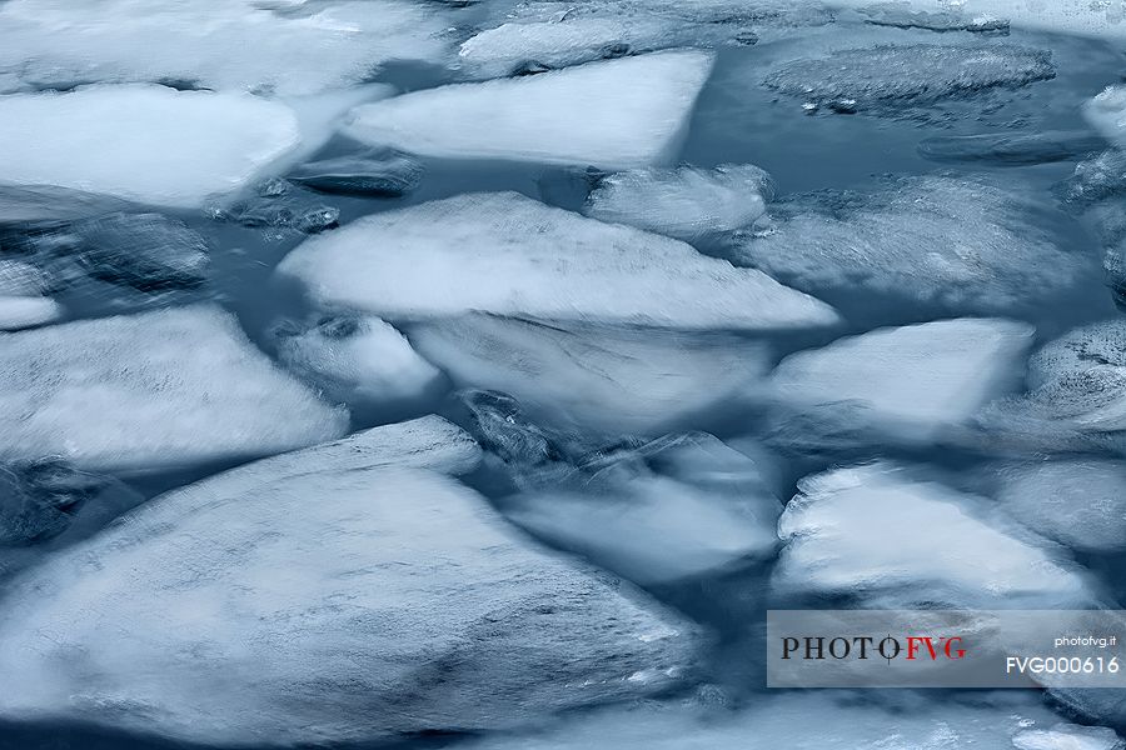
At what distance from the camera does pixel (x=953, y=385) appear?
10 ft.
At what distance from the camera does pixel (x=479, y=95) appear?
14 ft.
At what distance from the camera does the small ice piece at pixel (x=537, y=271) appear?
11 ft.
